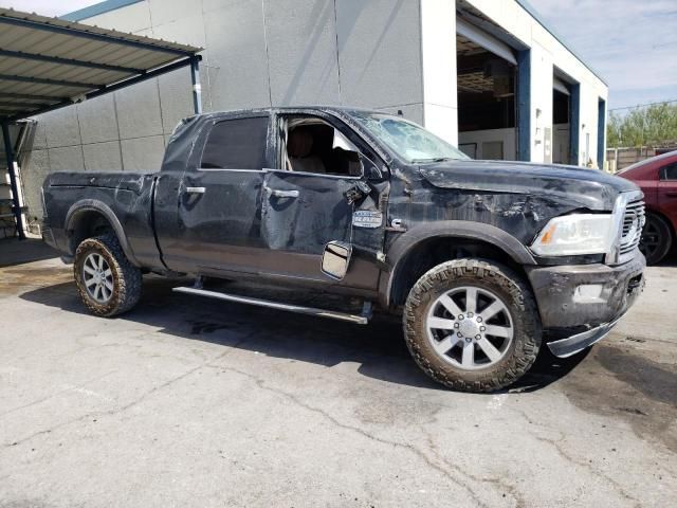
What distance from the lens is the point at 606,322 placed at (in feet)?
11.8

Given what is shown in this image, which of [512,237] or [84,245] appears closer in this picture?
[512,237]

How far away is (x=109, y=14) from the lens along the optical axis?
12.7 metres

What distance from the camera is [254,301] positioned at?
4.73m

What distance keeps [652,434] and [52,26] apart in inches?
337

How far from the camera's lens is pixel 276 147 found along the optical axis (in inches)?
185

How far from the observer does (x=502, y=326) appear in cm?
371

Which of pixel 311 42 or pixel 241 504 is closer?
pixel 241 504

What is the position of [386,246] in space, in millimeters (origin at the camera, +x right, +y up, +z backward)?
(352, 58, -4031)

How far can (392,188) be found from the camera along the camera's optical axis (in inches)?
158

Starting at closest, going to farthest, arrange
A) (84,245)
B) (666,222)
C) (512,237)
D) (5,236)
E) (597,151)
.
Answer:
(512,237)
(84,245)
(666,222)
(5,236)
(597,151)

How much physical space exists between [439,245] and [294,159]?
5.57 ft

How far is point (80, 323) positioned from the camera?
19.2ft

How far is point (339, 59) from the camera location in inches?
356

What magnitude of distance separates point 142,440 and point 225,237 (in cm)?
200

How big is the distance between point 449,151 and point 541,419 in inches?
98.6

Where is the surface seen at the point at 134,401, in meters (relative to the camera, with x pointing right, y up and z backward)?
(-1.42, -1.03, -3.85)

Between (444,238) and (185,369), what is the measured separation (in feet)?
7.54

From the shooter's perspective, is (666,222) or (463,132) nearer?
(666,222)

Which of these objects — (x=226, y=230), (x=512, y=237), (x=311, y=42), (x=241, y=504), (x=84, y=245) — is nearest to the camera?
(x=241, y=504)

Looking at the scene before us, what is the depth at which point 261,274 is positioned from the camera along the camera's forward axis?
474 cm

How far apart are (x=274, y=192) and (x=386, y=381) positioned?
1.76 meters

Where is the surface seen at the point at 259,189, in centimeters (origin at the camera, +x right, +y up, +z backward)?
(-66, 54, -464)
